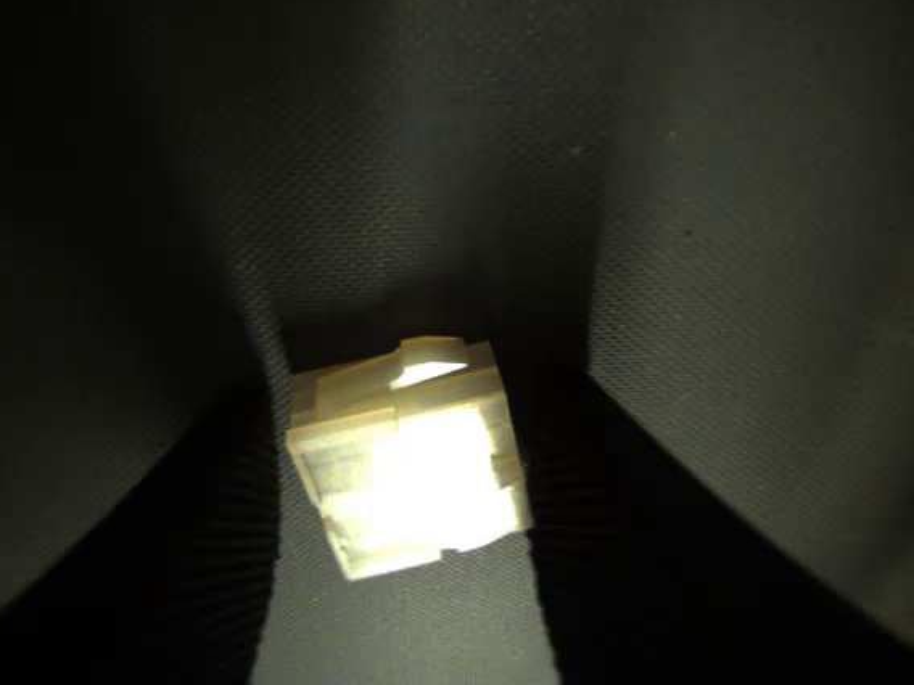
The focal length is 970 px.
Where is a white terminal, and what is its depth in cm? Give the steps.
Position in the image: (401, 442)
Edges: (306, 486), (510, 422)
Size in the image = √((510 - 306)² + (486 - 422)²) = 214 px
Physical size ≈ 2.6 cm
Distance from the camera = focal length · physical size / size in the image = 970 · 2.6 / 214 = 11.8 cm
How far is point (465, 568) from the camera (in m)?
0.144
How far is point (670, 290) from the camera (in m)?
0.120
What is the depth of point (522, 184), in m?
0.110
